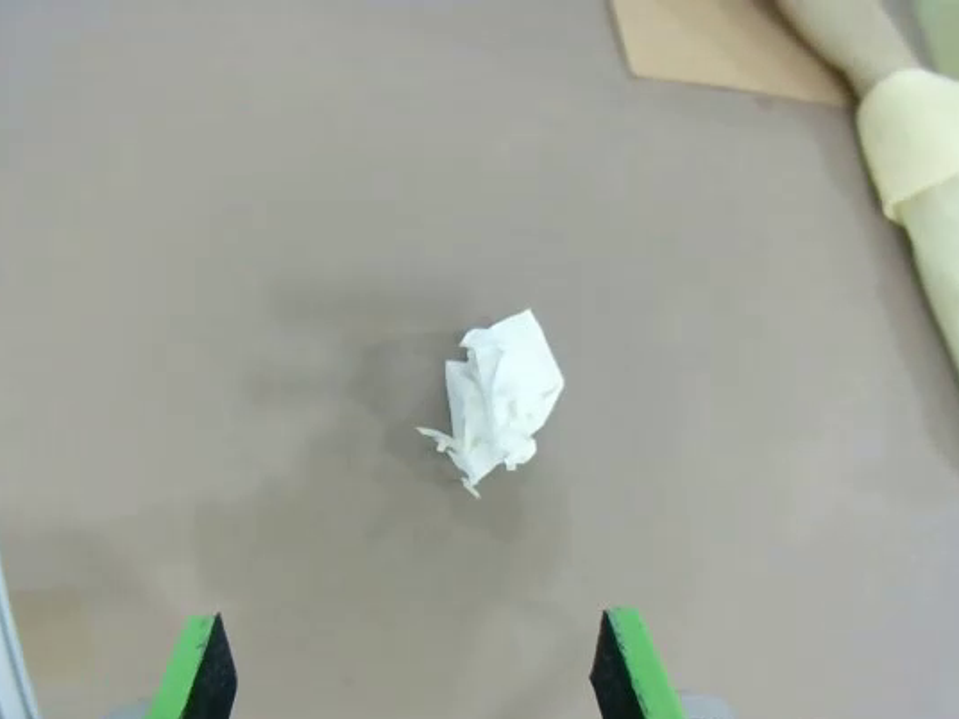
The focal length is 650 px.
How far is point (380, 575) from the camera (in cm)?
27.1
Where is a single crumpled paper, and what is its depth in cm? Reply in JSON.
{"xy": [496, 403], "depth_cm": 23.2}
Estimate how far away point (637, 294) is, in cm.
27.5
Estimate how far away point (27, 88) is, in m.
0.24
